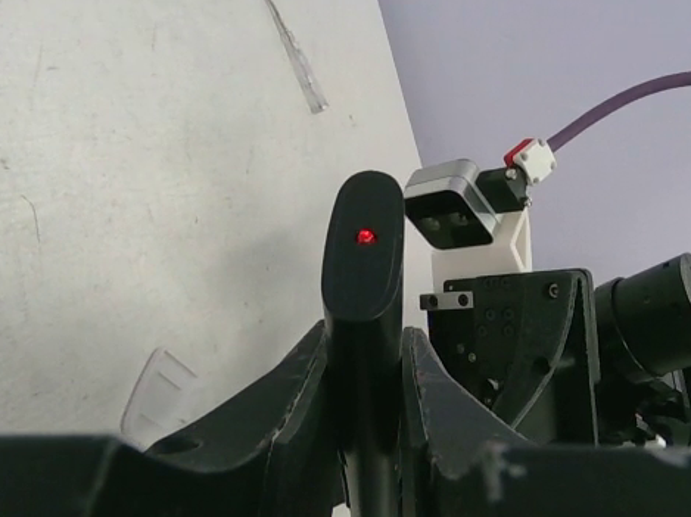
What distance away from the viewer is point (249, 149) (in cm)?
41.9

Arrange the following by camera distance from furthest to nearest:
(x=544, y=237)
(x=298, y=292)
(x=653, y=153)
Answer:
(x=544, y=237), (x=653, y=153), (x=298, y=292)

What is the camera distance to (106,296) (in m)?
0.288

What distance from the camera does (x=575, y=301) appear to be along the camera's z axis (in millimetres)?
231

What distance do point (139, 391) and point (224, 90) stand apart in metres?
0.214

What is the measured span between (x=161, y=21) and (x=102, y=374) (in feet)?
0.710

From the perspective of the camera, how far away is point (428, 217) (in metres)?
0.292

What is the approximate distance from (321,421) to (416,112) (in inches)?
28.46

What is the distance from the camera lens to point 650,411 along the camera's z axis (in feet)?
1.074

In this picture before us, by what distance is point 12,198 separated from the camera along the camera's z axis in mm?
256

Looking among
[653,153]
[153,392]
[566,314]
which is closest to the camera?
[566,314]

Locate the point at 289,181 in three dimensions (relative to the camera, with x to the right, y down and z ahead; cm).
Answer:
(-4.3, -6.0, 46.0)

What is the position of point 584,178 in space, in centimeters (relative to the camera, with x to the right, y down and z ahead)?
(30.4, -10.1, 71.8)

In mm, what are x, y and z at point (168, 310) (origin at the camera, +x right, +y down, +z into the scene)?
(-96, 28, 322)

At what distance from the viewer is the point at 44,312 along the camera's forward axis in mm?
258

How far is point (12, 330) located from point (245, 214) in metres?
0.181

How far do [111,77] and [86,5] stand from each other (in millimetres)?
38

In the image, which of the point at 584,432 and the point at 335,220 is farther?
the point at 584,432

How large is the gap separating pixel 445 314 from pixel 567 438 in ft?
0.307

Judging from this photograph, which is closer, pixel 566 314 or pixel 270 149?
pixel 566 314

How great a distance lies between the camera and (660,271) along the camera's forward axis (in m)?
0.280

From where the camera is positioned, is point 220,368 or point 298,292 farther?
point 298,292

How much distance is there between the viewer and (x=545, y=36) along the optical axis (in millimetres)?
689
